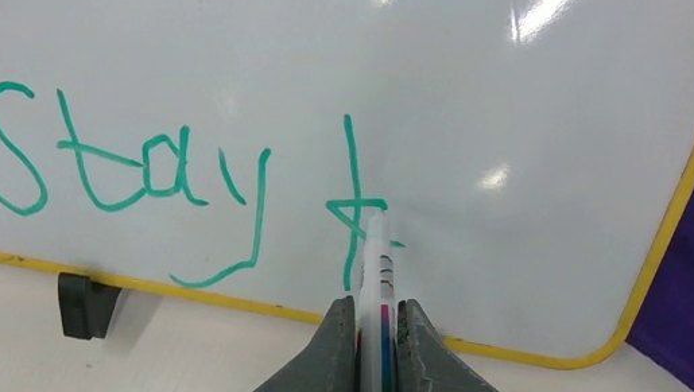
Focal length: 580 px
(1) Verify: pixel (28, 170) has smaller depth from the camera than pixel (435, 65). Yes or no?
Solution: No
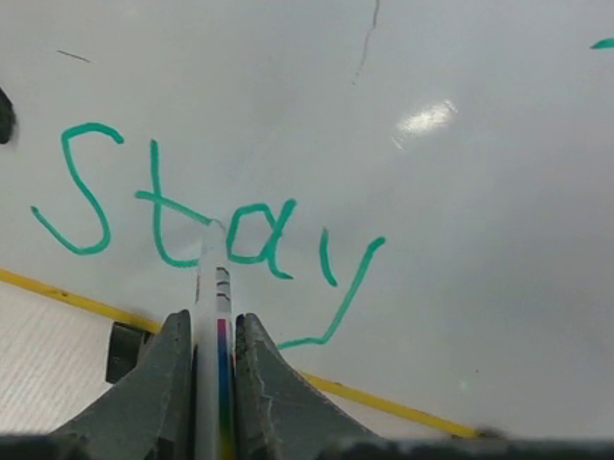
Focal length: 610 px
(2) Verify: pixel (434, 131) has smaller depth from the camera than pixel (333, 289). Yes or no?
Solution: Yes
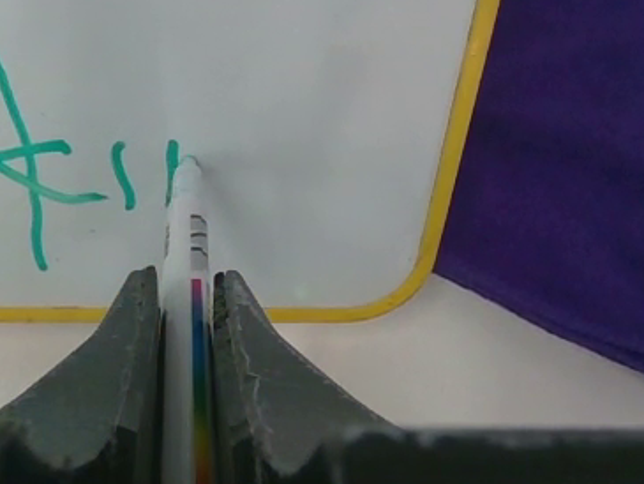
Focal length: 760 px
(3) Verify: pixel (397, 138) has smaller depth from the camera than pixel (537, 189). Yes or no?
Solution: Yes
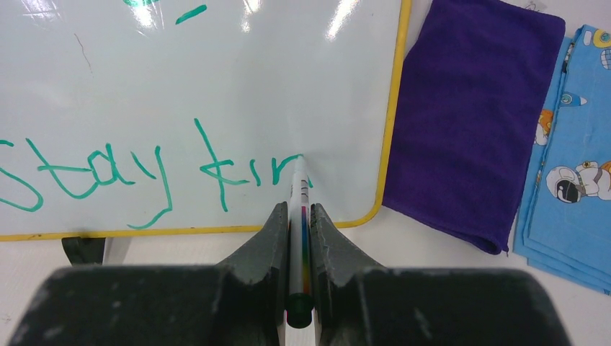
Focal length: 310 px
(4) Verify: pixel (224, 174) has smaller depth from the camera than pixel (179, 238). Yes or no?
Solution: Yes
